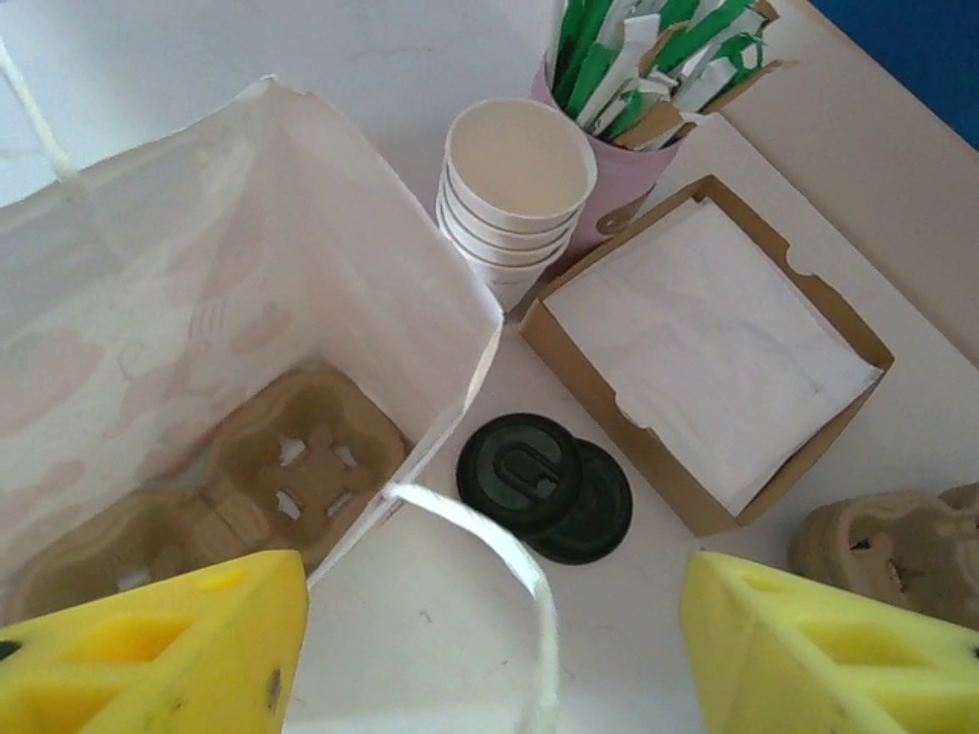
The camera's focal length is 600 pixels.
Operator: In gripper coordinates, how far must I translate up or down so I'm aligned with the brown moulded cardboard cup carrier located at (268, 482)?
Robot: 16.9 centimeters down.
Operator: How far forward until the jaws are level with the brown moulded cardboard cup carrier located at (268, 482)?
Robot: 24.3 centimeters.
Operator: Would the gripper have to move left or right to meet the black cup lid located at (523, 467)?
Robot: Right.
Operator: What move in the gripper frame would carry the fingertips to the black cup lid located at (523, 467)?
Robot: 2.1 centimeters right; 17.2 centimeters down; 26.6 centimeters forward.
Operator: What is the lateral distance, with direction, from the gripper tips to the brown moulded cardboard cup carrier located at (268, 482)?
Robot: 14.5 centimeters left.
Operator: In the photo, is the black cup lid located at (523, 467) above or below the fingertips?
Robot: Above.
